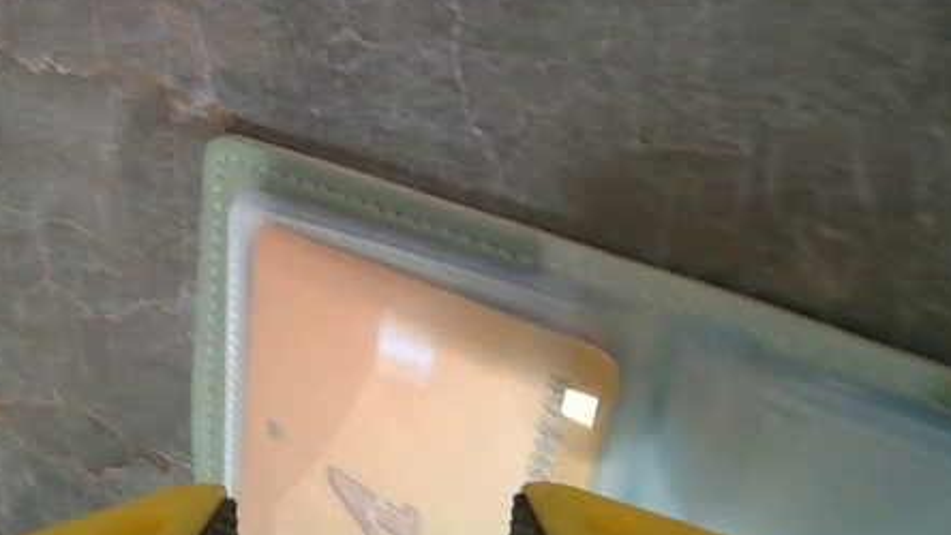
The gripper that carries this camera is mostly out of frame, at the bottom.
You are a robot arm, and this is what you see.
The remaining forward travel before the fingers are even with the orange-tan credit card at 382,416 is 1 inch.
